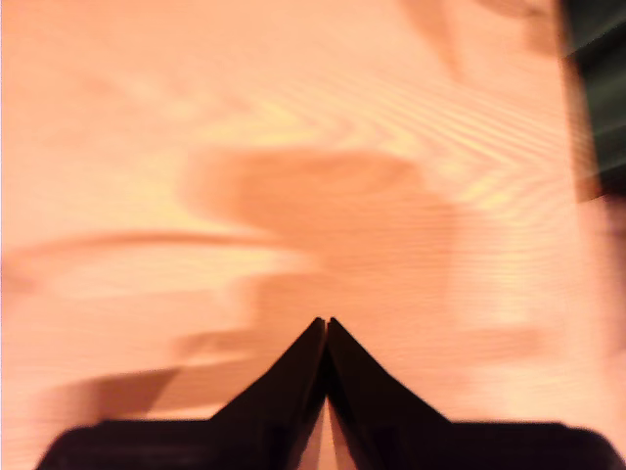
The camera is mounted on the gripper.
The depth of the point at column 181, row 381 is 7 in.
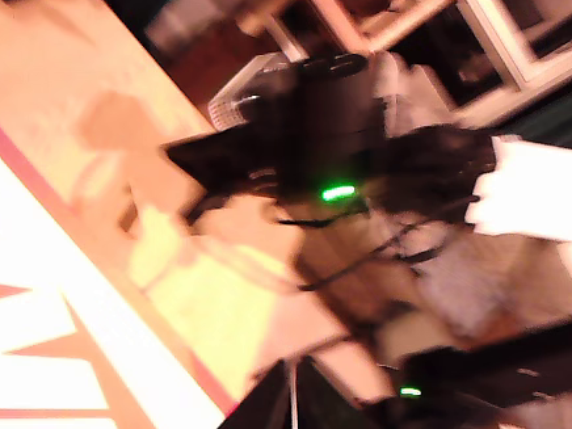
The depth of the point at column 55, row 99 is 21 in.
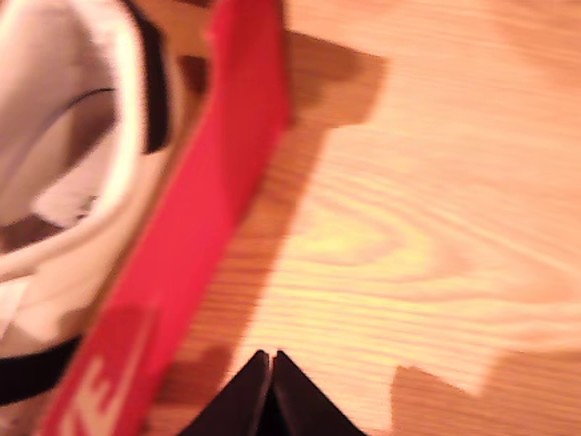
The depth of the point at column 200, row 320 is 10 in.
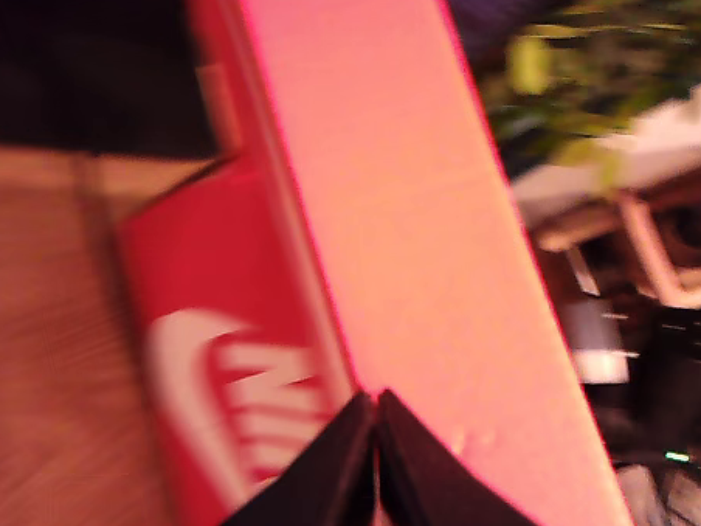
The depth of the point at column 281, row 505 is 4 in.
